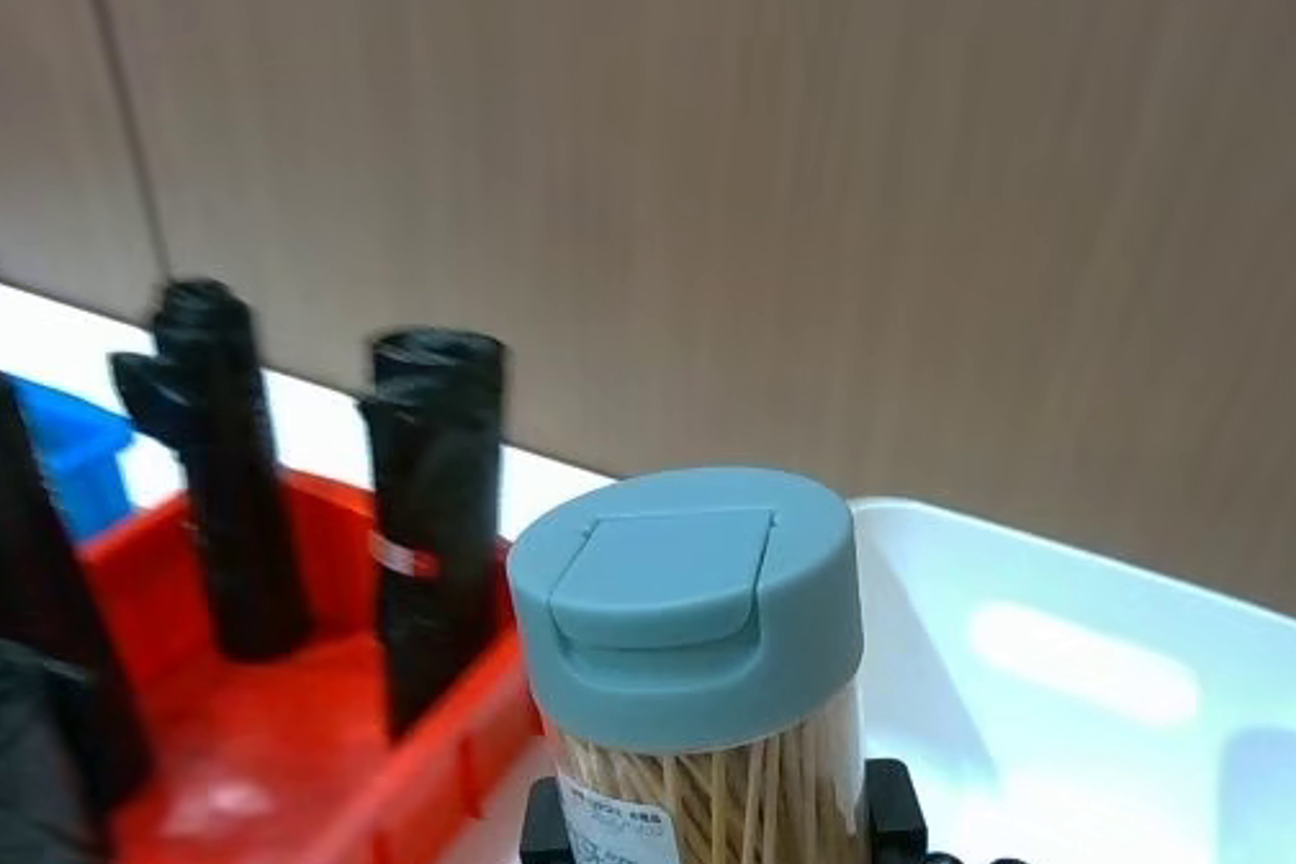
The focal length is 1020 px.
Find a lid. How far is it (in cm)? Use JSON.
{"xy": [687, 605], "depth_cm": 11.2}
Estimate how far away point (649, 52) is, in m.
0.443
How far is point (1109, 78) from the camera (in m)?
0.369
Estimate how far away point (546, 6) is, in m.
0.451
